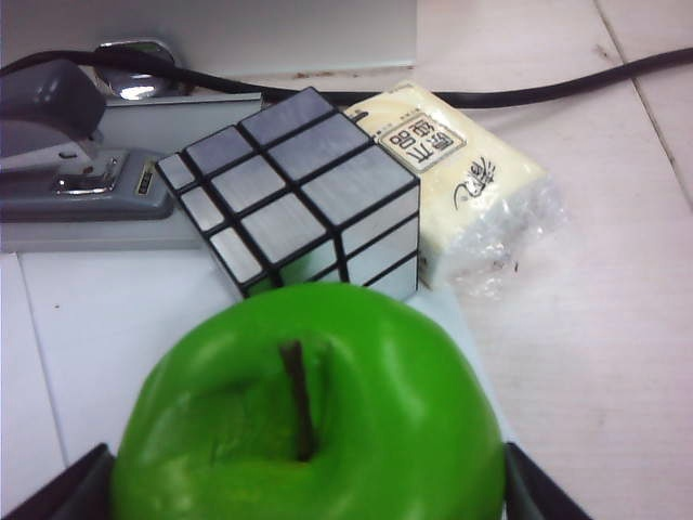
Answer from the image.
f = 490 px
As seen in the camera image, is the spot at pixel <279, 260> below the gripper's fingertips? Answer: no
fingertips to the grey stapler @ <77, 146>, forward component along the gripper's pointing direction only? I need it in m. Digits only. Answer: 0.116
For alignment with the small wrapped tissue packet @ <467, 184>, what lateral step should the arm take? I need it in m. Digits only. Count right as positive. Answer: +0.046
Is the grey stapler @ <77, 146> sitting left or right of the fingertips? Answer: left
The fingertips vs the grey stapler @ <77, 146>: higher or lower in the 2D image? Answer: lower
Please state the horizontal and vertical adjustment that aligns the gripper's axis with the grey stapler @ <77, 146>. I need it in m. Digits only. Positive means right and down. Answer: (-0.097, -0.020)
